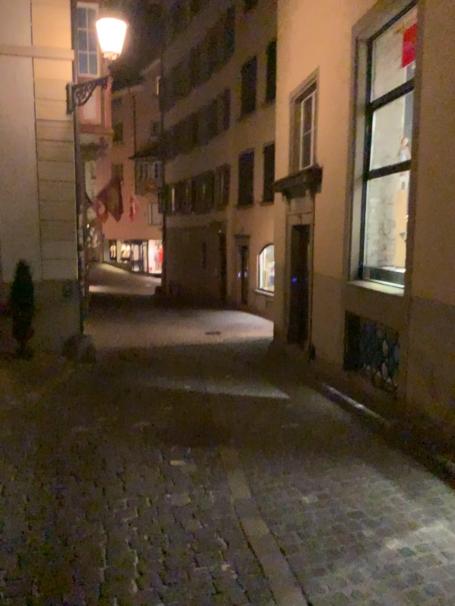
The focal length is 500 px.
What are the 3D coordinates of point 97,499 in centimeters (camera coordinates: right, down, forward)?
(-86, 136, 337)

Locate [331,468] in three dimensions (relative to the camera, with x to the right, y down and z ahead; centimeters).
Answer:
(81, 133, 391)

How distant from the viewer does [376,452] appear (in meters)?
4.26

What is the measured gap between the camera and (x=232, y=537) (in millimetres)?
2980

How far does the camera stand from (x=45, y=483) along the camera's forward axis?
3604 mm

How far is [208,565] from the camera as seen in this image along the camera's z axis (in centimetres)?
267

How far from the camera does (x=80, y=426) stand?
491 cm

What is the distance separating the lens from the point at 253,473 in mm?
3865

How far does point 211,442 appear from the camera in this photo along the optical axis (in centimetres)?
458

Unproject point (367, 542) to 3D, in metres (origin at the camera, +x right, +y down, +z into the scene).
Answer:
(0.81, 1.41, 2.89)

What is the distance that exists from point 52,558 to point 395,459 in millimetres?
2698

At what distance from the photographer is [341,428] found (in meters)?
4.86

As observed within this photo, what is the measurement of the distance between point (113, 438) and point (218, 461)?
3.57 ft

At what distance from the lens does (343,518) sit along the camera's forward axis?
3160 millimetres
